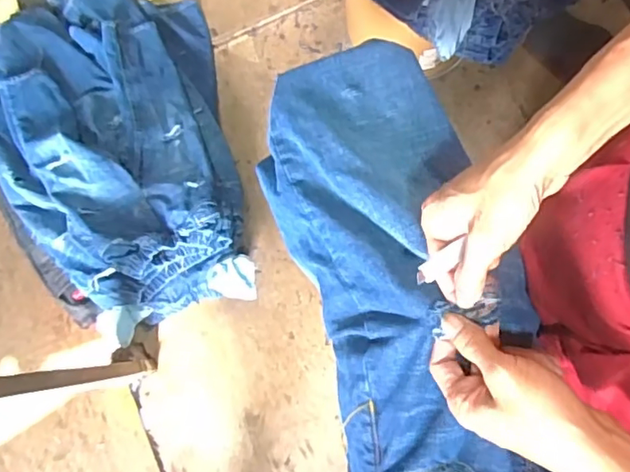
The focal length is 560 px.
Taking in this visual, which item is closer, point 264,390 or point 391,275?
point 391,275

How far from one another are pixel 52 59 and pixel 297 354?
3.182 ft

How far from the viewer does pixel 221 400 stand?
137.9cm

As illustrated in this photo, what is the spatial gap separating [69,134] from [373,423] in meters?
1.124

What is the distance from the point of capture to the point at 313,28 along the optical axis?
1.600 metres

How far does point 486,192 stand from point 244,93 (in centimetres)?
128.9

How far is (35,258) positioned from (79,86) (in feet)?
1.528

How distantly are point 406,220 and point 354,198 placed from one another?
5.2cm

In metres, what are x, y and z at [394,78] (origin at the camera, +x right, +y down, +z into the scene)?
(0.078, -0.153, 0.543)

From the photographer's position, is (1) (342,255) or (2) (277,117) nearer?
(1) (342,255)

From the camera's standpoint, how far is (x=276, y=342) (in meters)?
1.412

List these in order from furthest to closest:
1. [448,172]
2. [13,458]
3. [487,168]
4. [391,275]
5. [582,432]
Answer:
[13,458]
[448,172]
[391,275]
[487,168]
[582,432]

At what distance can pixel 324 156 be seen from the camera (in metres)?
0.512

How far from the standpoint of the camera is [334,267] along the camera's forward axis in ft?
1.629

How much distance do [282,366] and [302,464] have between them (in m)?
0.235

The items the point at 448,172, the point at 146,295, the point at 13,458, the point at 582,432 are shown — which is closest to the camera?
the point at 582,432

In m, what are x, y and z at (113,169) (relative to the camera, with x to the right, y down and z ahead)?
(-0.450, -0.148, 1.290)

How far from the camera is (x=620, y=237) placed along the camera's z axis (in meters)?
0.361

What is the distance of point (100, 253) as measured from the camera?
1.238m

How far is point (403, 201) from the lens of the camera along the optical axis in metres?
0.483

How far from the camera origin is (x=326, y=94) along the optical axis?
0.542m

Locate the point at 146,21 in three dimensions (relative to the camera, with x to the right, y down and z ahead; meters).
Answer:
(-0.444, -0.571, 1.529)

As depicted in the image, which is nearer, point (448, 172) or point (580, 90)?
point (580, 90)
